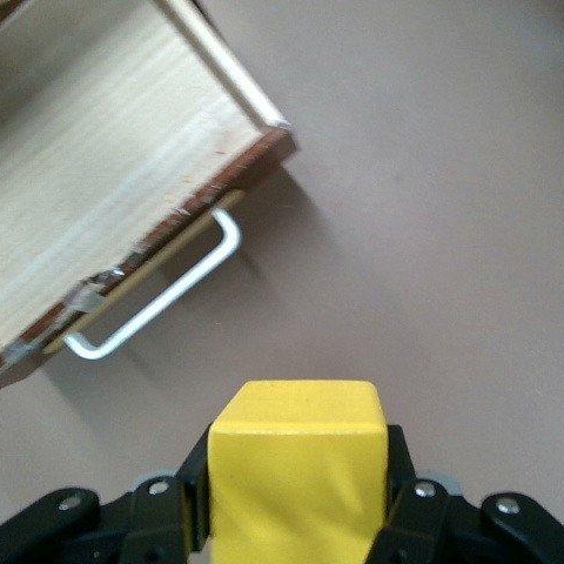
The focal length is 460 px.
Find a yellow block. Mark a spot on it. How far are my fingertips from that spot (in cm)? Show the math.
Where the fingertips would meet: at (307, 449), depth ≈ 16.4 cm
Yellow block: at (296, 445), depth ≈ 11.6 cm
Forward = object depth - fingertip depth = 11.6 - 16.4 = -4.8 cm
Right of the fingertips ≈ 0.0 cm
Down from the fingertips ≈ -1.8 cm
Total distance = √(forward² + right² + down²) = √((-4.8)² + 0.0² + (-1.8)²) = 5.1 cm
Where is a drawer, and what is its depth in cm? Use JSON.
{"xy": [114, 123], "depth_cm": 37.8}
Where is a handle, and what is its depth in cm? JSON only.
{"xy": [215, 257], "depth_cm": 36.3}
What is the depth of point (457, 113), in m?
0.481
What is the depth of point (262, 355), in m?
0.499
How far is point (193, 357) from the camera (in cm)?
50.4
